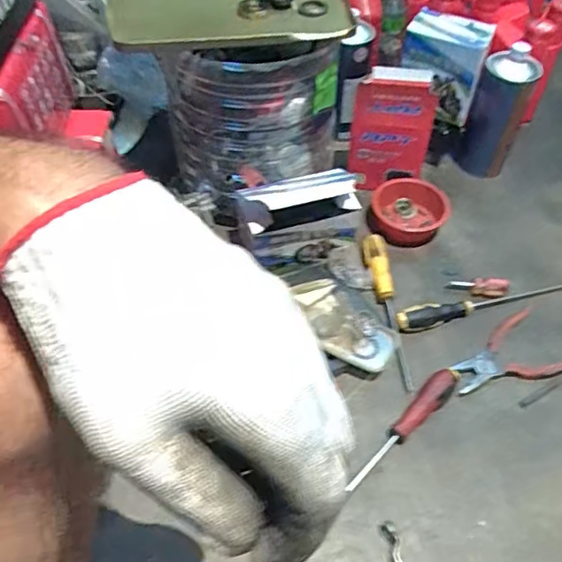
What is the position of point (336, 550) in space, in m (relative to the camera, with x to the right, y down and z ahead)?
(0.059, 0.284, 0.577)

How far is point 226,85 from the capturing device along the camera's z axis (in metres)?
0.672

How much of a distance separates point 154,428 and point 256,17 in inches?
26.32

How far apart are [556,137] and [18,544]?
108.7 centimetres

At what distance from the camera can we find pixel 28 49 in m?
0.590

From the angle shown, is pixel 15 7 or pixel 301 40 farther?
pixel 301 40

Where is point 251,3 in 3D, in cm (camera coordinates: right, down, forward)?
(-3.9, -37.1, 70.7)

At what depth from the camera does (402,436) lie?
2.107 ft

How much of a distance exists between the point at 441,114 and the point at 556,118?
1.123 ft

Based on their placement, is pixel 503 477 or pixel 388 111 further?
pixel 388 111

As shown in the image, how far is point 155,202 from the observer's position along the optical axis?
192 millimetres

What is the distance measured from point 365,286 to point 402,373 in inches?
5.64

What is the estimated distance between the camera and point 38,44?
60.2cm

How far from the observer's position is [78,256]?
170 mm

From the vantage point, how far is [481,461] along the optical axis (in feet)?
2.078

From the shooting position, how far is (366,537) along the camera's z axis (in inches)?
22.95

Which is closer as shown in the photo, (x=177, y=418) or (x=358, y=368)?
(x=177, y=418)

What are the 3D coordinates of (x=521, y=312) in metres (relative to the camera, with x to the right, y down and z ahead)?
(0.348, 0.046, 0.762)

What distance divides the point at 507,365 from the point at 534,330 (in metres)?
0.075

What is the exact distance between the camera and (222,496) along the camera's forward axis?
0.595 feet

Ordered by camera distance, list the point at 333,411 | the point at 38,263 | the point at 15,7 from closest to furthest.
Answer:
the point at 38,263 → the point at 333,411 → the point at 15,7

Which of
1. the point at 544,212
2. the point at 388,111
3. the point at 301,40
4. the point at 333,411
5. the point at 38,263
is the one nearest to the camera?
the point at 38,263

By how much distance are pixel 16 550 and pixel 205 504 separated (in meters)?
0.119
